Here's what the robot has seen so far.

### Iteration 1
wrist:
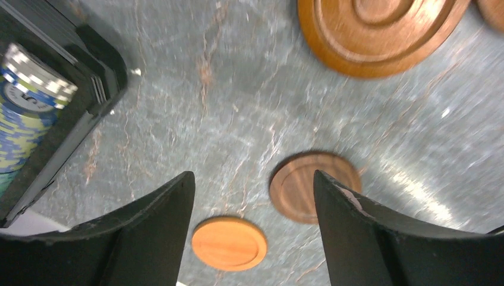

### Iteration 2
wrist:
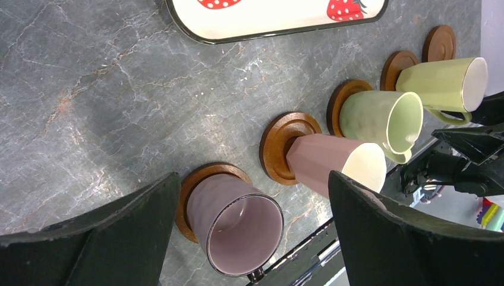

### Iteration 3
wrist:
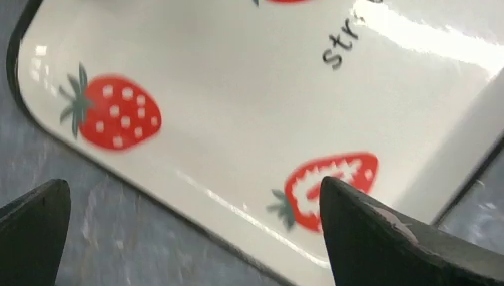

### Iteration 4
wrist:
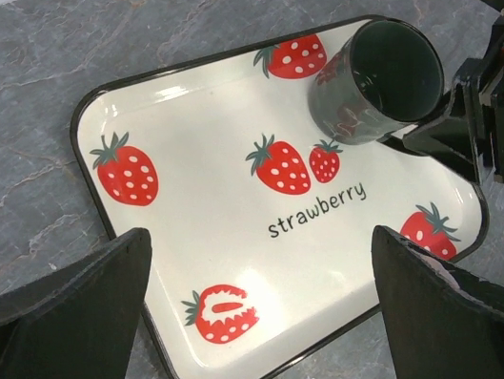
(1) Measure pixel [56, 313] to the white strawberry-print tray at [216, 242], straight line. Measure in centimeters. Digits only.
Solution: 26.4
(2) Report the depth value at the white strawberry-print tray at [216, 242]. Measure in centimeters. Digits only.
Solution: 34.6
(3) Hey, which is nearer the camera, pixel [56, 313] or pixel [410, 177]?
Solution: pixel [56, 313]
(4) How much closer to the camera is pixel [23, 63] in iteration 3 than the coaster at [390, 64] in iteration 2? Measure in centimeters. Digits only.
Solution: 21.4
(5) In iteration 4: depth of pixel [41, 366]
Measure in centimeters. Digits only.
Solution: 7.7
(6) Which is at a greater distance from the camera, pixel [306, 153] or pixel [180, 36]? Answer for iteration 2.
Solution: pixel [306, 153]
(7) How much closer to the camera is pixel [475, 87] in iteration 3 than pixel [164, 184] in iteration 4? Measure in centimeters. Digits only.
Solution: 8.2
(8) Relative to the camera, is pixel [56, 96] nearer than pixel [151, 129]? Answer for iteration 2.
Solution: yes
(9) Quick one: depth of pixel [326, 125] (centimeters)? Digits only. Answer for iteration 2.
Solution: 41.4
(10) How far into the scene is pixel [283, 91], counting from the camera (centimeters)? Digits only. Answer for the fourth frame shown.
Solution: 39.2
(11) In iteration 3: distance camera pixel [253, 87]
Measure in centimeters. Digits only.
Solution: 25.6
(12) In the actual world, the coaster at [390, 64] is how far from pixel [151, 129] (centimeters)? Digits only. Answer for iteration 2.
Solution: 41.2
